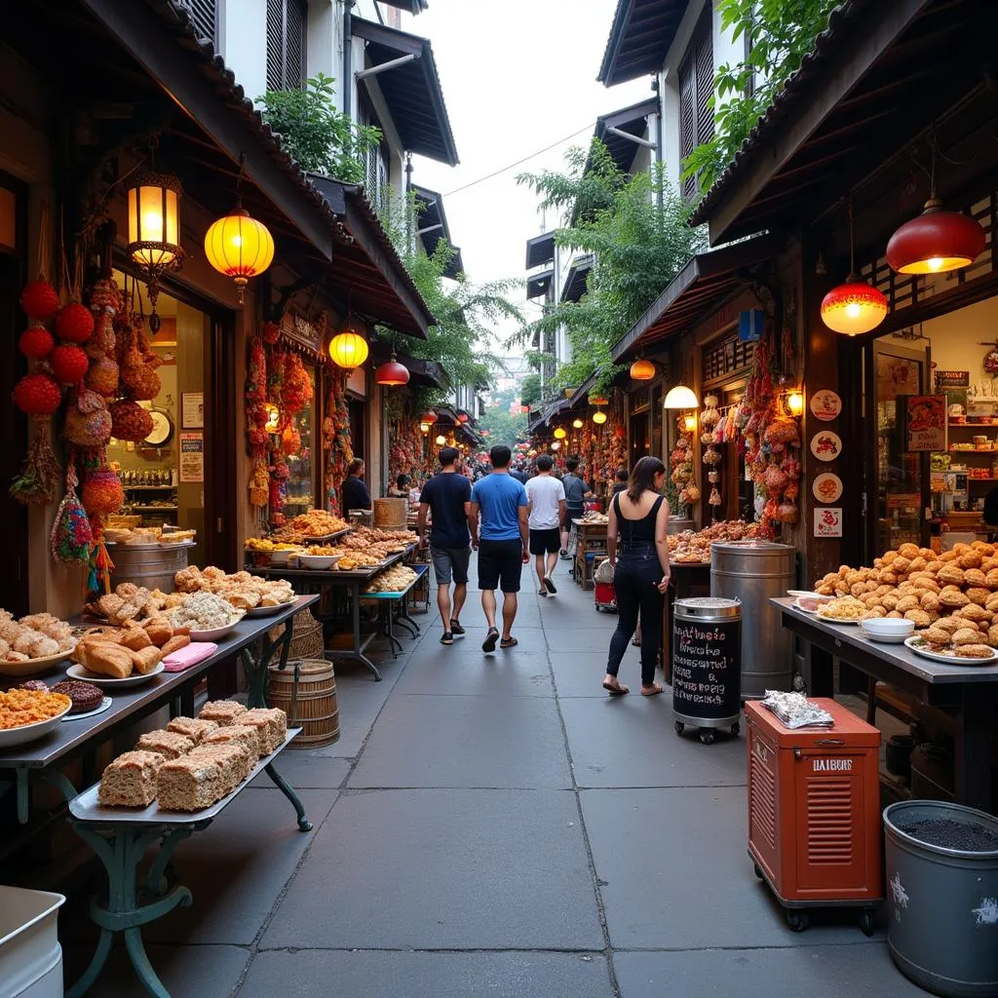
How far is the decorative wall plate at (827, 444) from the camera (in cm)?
710.2
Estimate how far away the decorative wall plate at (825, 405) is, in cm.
709.4
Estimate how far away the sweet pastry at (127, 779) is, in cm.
300.4
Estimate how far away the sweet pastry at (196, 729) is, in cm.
369.1
